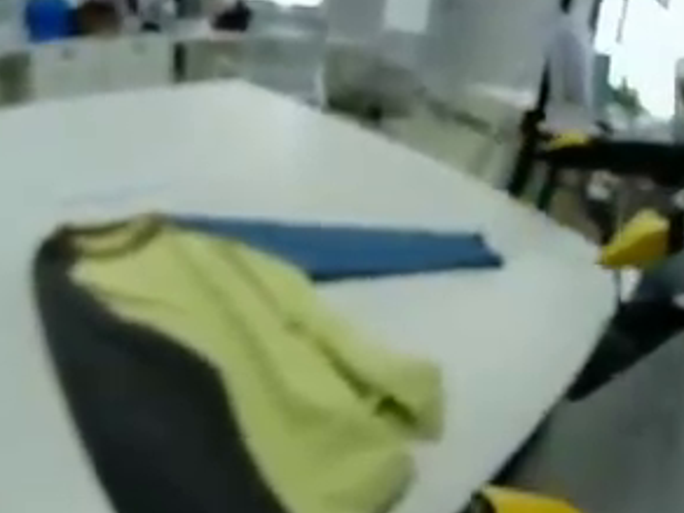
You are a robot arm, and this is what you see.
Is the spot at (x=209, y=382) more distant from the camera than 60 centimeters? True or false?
False
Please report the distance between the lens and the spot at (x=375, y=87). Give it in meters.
Approximately 3.577 meters
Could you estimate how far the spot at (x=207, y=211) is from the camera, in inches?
Approximately 24.9 inches
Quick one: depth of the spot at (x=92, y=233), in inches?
Approximately 20.3 inches
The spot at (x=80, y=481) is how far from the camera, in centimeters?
Approximately 26.6 centimeters
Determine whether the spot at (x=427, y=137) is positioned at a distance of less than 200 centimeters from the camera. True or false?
False
